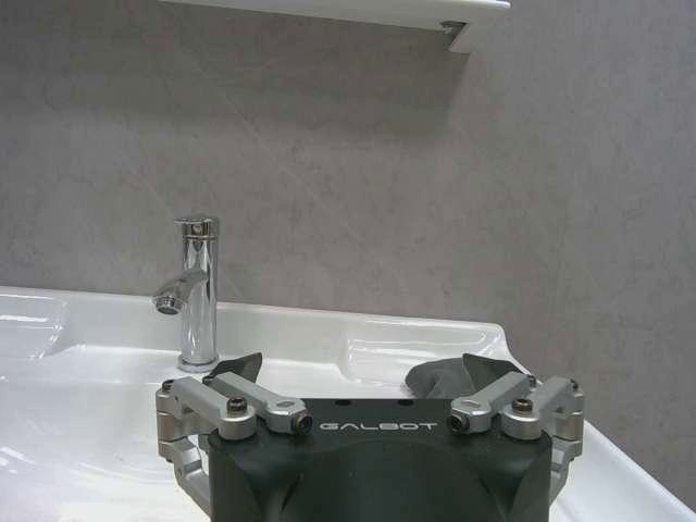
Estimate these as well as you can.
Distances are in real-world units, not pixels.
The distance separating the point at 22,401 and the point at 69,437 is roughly 7 cm.
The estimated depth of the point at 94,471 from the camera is 44 cm.
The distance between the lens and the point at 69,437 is 45 cm.
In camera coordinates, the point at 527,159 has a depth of 57 cm.
